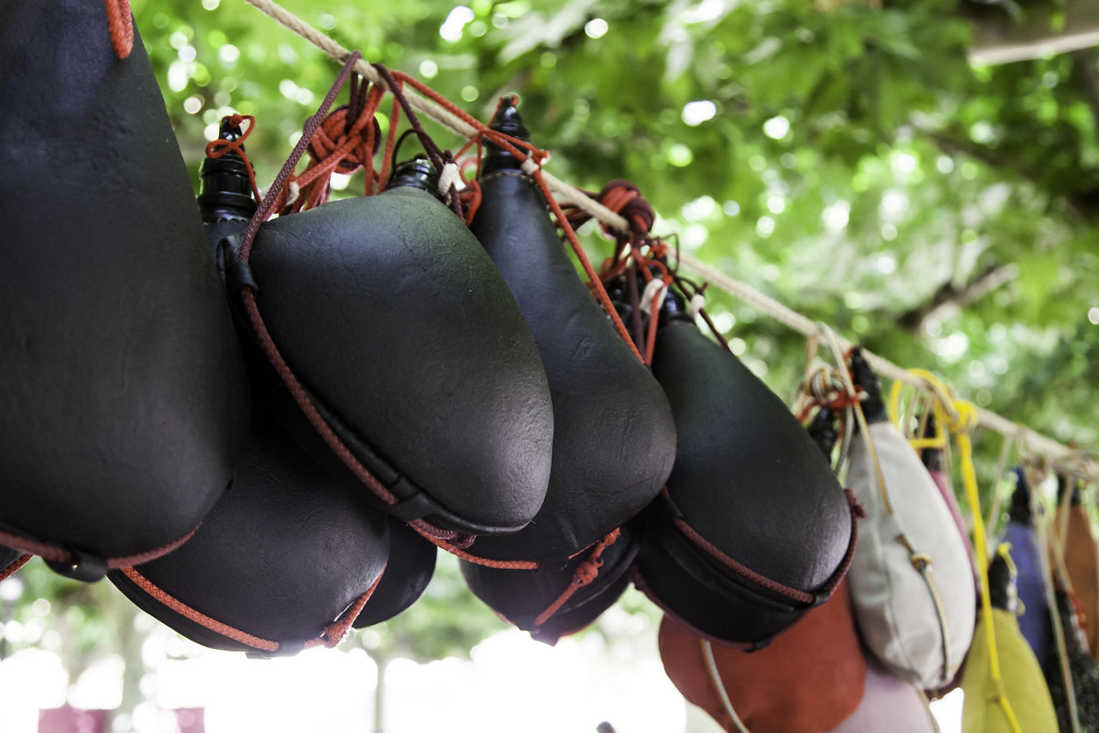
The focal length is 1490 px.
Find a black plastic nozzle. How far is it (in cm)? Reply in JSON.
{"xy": [226, 183], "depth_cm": 78.8}
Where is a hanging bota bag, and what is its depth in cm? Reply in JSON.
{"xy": [585, 419], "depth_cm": 77.4}
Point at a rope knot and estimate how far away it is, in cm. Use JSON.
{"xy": [345, 141], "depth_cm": 84.6}
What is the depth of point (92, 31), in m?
0.661
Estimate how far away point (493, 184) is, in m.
0.890
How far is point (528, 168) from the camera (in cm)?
89.4
